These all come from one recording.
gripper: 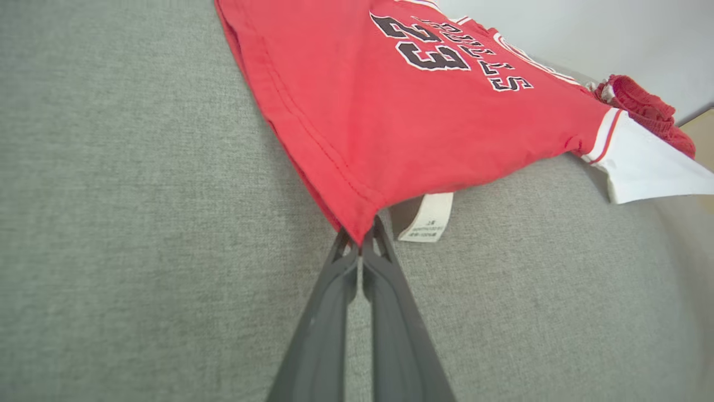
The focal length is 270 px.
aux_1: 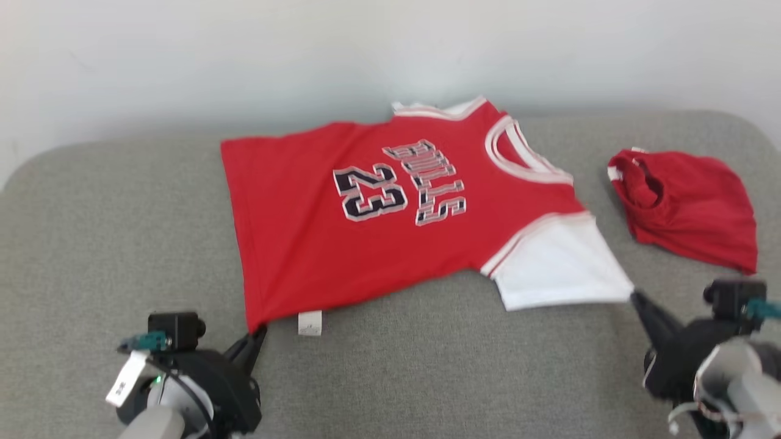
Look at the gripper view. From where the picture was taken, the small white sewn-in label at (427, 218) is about 5.5 inches away.
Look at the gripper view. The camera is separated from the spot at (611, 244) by 8.6 inches.
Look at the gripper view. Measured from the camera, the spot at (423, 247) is 5.8 inches away.
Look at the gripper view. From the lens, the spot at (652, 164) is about 9.9 inches away.
